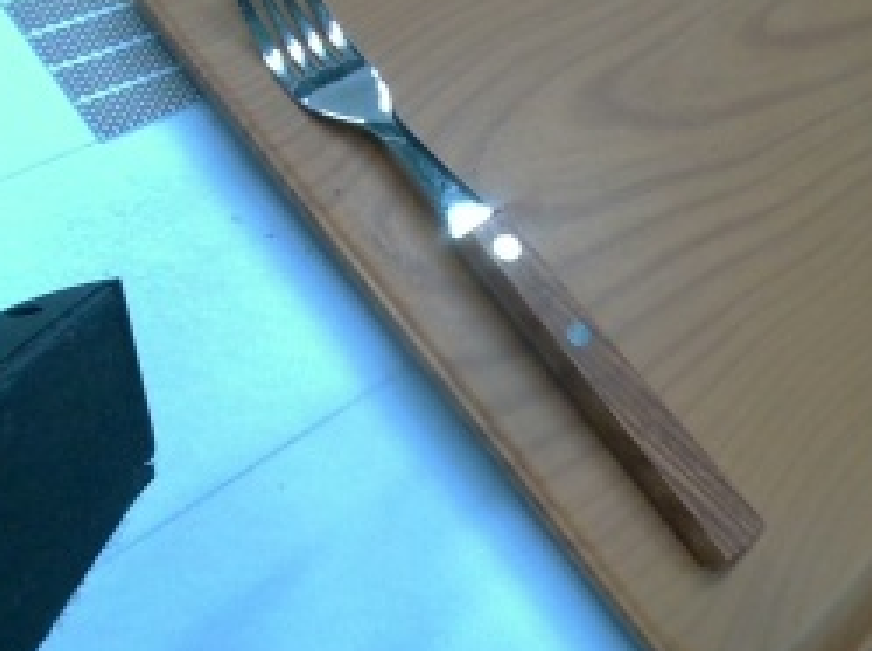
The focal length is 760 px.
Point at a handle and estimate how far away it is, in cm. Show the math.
Pixel: (698, 502)
Endpoints: (475, 231), (740, 553)
Apparent size = √((740 − 475)² + (553 − 231)²) = 417 px
Actual size ≈ 10.0 cm
Distance from the camera = focal length × actual size / apparent size = 760 × 10.0 / 417 = 18.2 cm
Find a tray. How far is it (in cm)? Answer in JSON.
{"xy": [782, 145], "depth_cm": 23.2}
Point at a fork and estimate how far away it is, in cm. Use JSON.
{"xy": [327, 75], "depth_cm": 20.4}
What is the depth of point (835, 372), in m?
0.203
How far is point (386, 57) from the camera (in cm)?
21.3
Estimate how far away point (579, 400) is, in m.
0.183
